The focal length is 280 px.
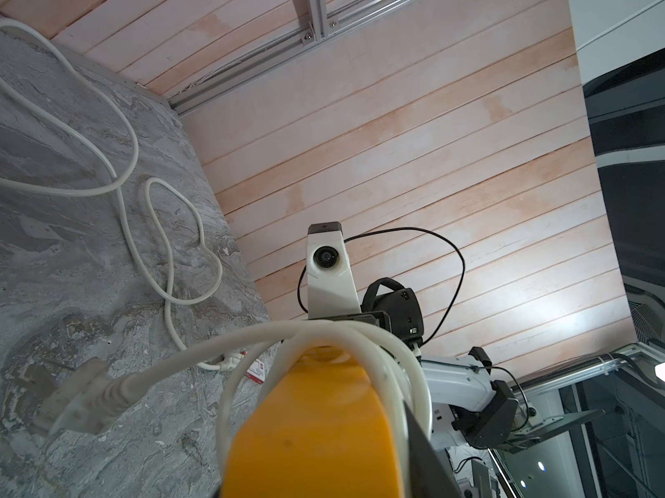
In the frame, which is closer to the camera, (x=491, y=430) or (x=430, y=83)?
(x=491, y=430)

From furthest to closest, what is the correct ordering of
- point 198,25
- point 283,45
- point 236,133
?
1. point 236,133
2. point 283,45
3. point 198,25

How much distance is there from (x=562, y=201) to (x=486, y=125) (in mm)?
282

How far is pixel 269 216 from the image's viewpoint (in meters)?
0.739

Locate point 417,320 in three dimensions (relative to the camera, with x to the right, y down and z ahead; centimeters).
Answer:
(9.9, 7.8, 32.0)

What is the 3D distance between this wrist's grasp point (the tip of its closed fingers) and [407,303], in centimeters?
25.3

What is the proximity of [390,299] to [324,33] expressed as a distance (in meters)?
0.573

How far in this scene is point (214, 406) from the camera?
1.367 feet

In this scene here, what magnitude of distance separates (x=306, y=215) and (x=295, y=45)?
0.359 m

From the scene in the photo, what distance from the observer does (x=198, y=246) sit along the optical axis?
0.530 m

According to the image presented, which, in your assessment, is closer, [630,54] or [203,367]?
[203,367]

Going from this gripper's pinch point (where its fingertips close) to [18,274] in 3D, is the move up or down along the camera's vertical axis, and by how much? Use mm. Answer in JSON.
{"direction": "up", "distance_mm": 31}

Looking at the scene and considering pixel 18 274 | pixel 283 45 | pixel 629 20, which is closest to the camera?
pixel 18 274

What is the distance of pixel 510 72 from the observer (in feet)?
2.165

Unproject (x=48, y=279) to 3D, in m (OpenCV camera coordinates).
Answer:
(-0.270, 0.028, 0.273)

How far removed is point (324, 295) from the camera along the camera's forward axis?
22.7cm

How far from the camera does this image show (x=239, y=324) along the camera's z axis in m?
0.564

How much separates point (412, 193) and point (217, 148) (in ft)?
1.650

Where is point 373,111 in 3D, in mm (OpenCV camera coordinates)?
(99, -313, 683)

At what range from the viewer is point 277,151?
0.706m

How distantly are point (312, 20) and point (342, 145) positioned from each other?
0.239 metres

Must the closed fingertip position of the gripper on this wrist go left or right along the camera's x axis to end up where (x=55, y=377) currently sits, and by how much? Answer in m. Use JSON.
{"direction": "left", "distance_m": 0.246}

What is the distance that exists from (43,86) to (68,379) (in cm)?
32.5

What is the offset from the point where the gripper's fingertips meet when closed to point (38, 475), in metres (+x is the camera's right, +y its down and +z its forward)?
(-0.227, 0.110, 0.121)

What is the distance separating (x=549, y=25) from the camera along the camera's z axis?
25.07 inches

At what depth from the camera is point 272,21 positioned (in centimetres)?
57.1

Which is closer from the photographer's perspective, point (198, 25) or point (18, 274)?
point (18, 274)
